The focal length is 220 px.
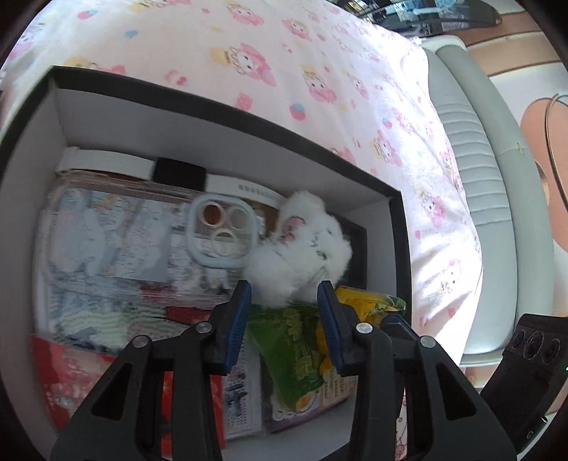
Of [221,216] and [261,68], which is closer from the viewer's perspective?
[221,216]

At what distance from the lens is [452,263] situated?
359mm

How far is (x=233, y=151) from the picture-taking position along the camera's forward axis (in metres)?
0.14

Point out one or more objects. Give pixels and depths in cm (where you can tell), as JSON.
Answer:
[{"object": "white-strapped watch", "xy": [178, 174], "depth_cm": 13.8}, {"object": "clear cartoon phone case", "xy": [135, 241]}, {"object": "red packet", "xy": [71, 372]}, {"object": "black box", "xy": [213, 106], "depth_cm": 9.5}, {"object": "fluffy white plush", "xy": [302, 245], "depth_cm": 14.1}]

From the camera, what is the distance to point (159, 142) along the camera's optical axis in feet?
0.38

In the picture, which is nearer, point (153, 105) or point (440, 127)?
point (153, 105)

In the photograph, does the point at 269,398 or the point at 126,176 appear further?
the point at 269,398

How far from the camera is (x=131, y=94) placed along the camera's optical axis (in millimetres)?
75

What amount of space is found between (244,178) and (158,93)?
99mm

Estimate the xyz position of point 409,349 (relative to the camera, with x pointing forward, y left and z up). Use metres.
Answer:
(0.066, -0.050, -0.047)

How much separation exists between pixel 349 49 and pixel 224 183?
27.12 inches

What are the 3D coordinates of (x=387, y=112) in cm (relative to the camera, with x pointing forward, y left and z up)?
(44.9, -26.6, 30.3)

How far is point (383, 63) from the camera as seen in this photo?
57.1 centimetres

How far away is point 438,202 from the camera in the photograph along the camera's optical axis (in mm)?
404

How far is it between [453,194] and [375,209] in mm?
401

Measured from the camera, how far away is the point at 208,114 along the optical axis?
9.9cm

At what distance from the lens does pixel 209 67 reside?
193 mm

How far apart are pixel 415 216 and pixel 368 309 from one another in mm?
311
